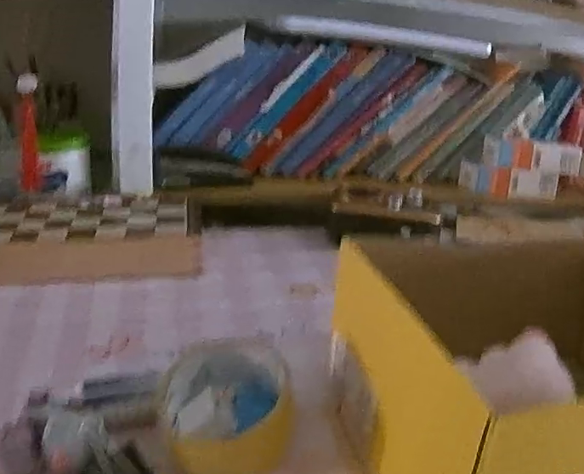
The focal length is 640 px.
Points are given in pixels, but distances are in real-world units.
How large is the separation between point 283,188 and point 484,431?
23.51 inches

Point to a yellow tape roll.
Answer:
(231, 420)

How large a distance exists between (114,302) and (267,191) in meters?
0.29

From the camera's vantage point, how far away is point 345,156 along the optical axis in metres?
0.87

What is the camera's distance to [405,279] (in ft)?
1.50

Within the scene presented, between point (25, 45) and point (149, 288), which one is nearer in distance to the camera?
point (149, 288)

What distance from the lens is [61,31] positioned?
91.3 cm

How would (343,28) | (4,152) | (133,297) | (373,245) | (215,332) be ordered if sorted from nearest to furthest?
(373,245), (215,332), (133,297), (343,28), (4,152)

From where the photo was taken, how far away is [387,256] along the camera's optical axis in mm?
445

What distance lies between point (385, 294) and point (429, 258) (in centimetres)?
10.1

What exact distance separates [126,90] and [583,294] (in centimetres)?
53.2

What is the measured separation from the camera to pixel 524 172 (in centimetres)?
86.7

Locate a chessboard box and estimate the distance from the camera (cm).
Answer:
[70, 242], 60.9 cm

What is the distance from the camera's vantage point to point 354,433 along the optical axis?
0.41 m

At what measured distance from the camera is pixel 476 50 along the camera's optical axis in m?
0.84

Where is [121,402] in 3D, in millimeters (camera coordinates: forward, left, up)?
(399, 114, -106)

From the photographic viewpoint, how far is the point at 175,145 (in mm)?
818

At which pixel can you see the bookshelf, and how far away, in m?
[376, 106], 0.856 m

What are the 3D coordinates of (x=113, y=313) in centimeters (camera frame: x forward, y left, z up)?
(56.4, 16.4, -6.7)

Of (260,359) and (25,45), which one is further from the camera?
(25,45)

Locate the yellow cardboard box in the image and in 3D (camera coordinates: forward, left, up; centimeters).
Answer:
(546, 437), at (26.2, -11.5, -9.0)
